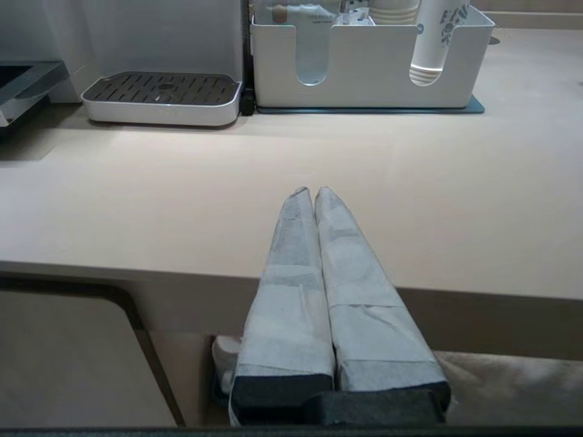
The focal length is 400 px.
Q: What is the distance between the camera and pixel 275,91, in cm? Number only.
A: 50.0
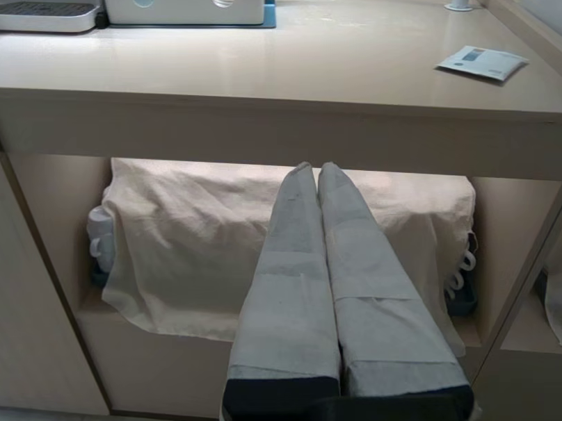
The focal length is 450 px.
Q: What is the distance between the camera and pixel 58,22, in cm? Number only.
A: 75.8
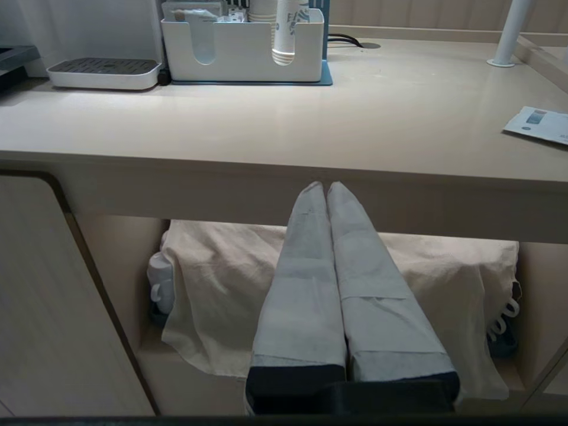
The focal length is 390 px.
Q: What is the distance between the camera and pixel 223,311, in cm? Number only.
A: 82.4
